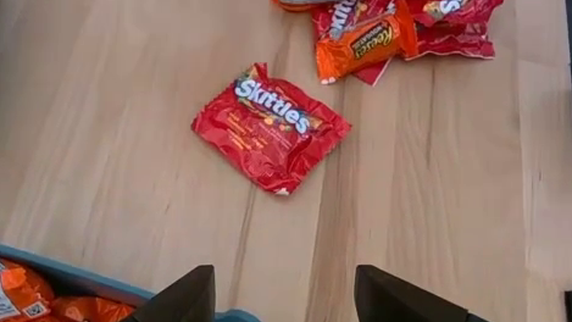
- Is the red pack seen at x=275, y=129 situated farther than 39 cm from the tips of the gripper's fingers, straight-line?
[A] No
[B] Yes
- A
- Which side of the frame must the orange candy packet seen at x=9, y=292 be shifted toward so it is in line with the gripper?
[A] right
[B] left
- A
- To bring the orange candy packet seen at x=9, y=292 over to the red pack seen at x=275, y=129, does the robot need to move it down or up in the image?
[A] down
[B] up
- B
- Imagine the robot picked up the orange candy packet seen at x=9, y=292 and placed it at the red pack seen at x=275, y=129. Would it have moved the object closer to the camera or farther from the camera?
[A] farther
[B] closer
- A
